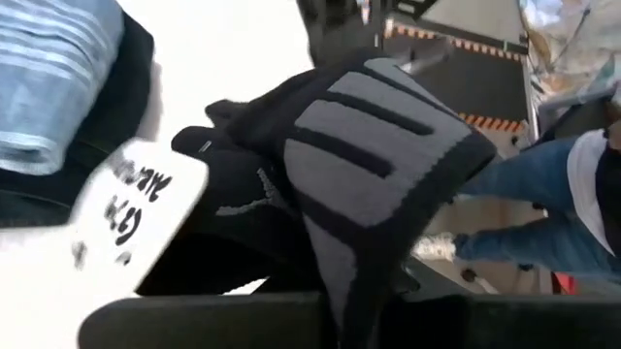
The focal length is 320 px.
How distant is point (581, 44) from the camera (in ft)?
5.82

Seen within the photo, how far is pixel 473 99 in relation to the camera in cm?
173.7

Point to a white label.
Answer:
(136, 209)

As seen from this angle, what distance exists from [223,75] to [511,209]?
5.582ft

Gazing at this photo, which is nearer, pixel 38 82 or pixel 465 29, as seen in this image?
pixel 38 82

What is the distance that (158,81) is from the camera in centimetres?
46.0

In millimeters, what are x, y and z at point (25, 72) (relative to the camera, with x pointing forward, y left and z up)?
(256, 237, 87)

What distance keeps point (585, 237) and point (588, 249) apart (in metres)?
0.03

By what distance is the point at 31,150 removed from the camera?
0.842ft

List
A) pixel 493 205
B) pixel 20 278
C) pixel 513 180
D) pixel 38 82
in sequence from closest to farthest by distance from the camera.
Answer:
pixel 38 82 < pixel 20 278 < pixel 513 180 < pixel 493 205

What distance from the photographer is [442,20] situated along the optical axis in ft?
5.75

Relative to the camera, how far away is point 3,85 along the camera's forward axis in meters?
0.24

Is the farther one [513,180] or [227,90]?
[513,180]

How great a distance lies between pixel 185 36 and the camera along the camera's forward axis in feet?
1.58

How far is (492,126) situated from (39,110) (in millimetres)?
1945

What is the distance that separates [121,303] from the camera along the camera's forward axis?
0.113 feet

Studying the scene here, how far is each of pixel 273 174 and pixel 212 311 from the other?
0.189 feet

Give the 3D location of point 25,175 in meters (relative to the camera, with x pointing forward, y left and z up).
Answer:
(0.285, 0.263, 0.002)
